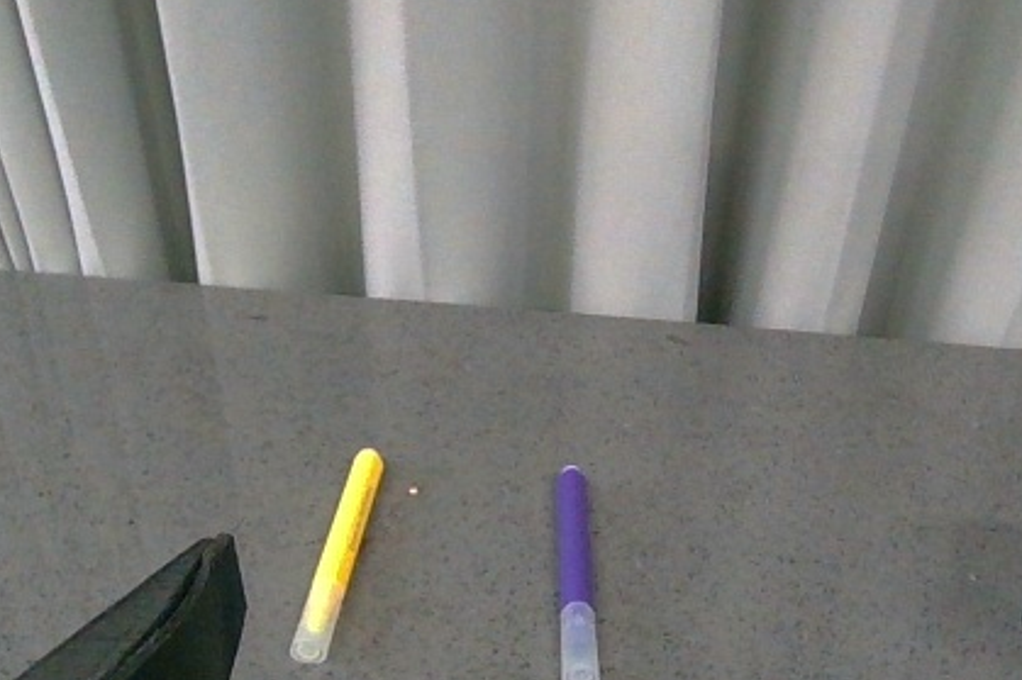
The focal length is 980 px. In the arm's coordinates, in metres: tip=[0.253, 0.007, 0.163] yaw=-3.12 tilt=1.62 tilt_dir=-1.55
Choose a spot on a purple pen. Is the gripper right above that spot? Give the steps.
Purple pen: at (576, 573)
Going straight down, the gripper lands: below the image
Offset right in the image ≈ 0.015 m
Offset up in the image ≈ 0.271 m
Image right, in the arm's axes = (cos(yaw), sin(yaw)) = (cos(-3.12), sin(-3.12)) = (-1.000, -0.022)
Image up, in the arm's axes = (-sin(yaw), cos(yaw)) = (0.022, -1.000)
Move = offset right × image right + offset up × image up = 0.015 × (-1.000, -0.022) + 0.271 × (0.022, -1.000) = (-0.009, -0.271) m
New position = tip + move = (0.253, 0.007) + (-0.009, -0.271) = (0.244, -0.264) m
Length of the move = √((-0.009)² + (-0.271)²) = 0.271 m
Lined up (within 0.02 m)? 0.271 ≥ 0.02, so no
